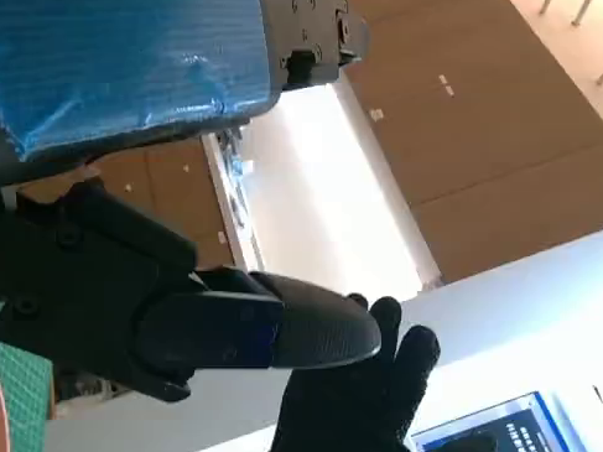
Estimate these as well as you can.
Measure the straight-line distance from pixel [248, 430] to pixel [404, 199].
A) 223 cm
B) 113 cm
B)
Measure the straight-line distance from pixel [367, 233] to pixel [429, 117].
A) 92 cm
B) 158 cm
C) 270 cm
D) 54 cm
D)
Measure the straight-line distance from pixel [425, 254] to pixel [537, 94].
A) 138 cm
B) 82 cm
B)
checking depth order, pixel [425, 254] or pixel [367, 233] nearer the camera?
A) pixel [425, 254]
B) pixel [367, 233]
A)
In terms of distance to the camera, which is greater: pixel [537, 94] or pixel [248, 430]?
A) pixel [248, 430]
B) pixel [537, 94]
B)
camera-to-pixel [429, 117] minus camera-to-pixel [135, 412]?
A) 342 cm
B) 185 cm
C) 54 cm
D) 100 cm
D)
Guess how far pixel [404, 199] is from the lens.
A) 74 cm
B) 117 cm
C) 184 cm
C)
